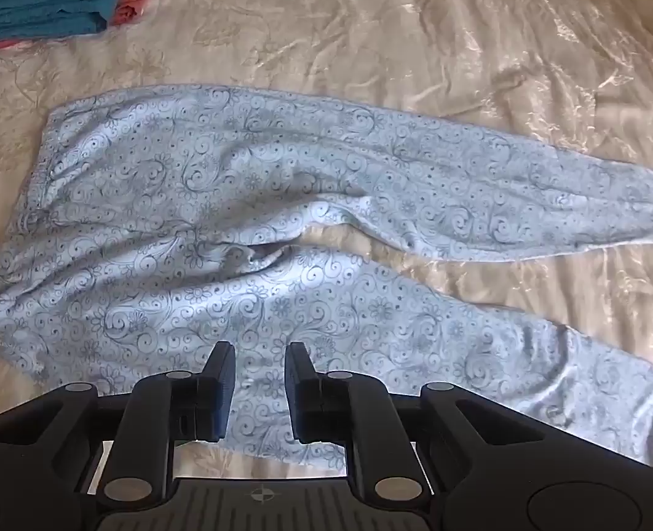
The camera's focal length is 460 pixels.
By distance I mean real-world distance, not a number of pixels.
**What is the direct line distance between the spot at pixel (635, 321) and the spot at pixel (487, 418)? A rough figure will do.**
around 0.43 metres

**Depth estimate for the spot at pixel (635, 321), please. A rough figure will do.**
around 0.40 metres

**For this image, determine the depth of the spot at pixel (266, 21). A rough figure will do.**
around 0.49 metres

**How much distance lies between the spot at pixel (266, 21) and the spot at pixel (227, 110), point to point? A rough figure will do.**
around 0.15 metres

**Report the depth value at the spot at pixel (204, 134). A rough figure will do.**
around 0.42 metres

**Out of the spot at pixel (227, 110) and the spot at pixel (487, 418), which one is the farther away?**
the spot at pixel (227, 110)

